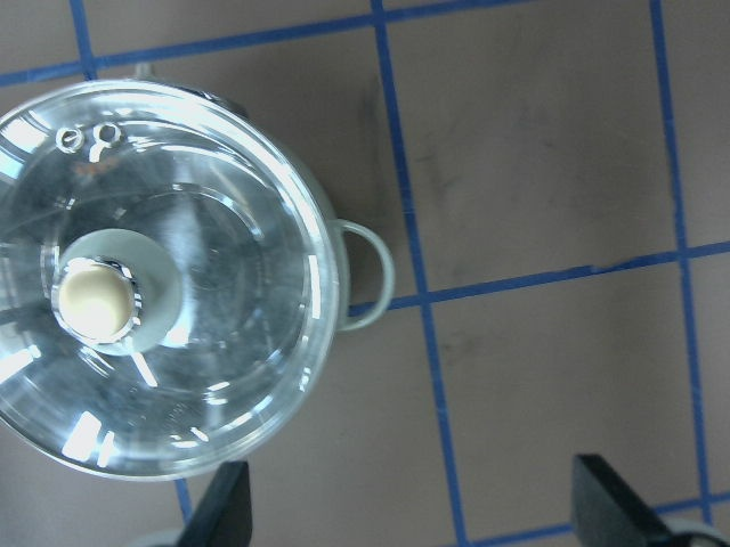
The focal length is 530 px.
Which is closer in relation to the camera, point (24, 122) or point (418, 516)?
point (24, 122)

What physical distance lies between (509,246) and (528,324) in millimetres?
74

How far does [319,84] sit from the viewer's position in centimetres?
44.7

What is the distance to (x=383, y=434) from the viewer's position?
49.0 cm

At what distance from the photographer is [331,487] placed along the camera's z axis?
0.49 m

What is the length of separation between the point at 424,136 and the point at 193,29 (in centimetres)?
21.2

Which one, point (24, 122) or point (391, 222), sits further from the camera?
point (391, 222)

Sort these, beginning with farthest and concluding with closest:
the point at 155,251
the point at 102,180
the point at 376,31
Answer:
1. the point at 376,31
2. the point at 102,180
3. the point at 155,251

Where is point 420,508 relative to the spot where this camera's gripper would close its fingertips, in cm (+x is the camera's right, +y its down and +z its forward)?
(3.5, 16.8, 34.2)

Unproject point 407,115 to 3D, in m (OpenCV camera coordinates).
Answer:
(0.031, -0.133, 0.454)

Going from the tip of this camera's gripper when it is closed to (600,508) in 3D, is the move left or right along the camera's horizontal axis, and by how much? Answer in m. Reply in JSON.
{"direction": "right", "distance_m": 0.045}

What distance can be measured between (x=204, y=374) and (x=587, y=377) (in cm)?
34.4

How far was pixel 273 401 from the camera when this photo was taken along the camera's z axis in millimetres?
348

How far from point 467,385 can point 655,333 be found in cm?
18.3

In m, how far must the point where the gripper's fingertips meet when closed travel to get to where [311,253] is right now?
0.20

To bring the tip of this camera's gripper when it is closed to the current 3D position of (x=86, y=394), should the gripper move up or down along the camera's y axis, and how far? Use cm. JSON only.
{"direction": "down", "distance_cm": 2.5}

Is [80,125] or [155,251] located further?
[80,125]

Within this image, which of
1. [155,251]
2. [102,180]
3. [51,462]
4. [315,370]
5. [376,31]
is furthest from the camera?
[51,462]

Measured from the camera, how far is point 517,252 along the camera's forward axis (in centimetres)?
47.5

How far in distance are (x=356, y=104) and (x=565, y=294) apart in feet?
0.83

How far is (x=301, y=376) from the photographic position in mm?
340

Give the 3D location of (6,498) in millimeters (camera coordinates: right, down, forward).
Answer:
(-334, 209, 477)

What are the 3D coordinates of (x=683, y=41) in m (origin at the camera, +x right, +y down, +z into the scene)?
(0.273, -0.200, 0.458)

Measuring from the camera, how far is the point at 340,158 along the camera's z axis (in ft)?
1.49

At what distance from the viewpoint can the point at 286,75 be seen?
444 millimetres

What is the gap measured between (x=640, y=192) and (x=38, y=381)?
0.50 m

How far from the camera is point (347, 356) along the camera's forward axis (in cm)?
47.8
